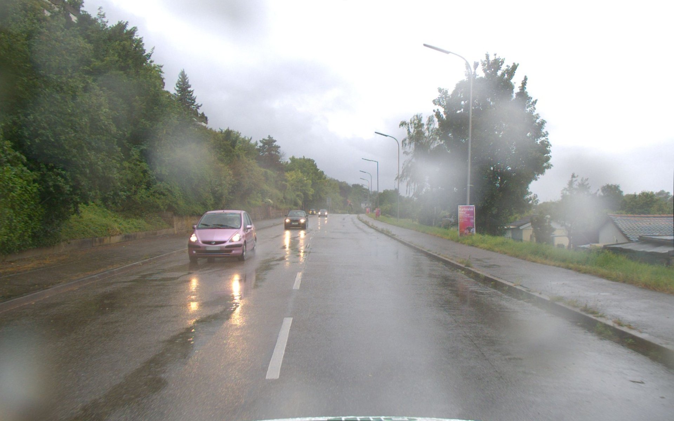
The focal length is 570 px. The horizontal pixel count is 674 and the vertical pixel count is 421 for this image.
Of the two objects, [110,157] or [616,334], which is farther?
[110,157]

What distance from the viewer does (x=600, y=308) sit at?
28.0 ft

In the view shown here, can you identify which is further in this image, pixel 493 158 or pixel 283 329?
pixel 493 158

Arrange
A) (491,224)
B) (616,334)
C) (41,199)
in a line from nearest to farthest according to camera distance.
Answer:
(616,334) < (41,199) < (491,224)

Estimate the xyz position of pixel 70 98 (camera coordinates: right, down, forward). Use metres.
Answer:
(-7.79, -2.95, 16.20)

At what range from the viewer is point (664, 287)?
10.5m

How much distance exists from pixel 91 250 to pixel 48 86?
569 centimetres

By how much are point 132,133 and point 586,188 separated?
91.0ft

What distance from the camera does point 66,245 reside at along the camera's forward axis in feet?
59.9

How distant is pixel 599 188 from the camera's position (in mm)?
37378

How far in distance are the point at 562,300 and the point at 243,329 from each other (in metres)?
5.38

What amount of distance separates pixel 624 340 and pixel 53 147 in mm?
16503

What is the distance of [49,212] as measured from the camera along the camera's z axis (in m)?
16.1

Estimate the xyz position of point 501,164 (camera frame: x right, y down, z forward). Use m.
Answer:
(11.89, -3.03, 42.53)

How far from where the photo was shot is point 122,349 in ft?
20.9

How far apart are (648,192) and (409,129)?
34779 millimetres

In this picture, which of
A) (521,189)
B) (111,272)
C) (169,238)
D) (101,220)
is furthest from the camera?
(521,189)

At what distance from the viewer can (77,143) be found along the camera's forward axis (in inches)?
613

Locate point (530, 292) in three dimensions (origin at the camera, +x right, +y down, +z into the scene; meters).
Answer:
(3.52, 1.53, 10.65)

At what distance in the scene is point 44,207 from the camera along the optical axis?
15.6 m

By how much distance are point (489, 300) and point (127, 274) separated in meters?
8.69

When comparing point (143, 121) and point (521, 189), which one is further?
point (521, 189)

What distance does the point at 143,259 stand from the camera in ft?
54.2
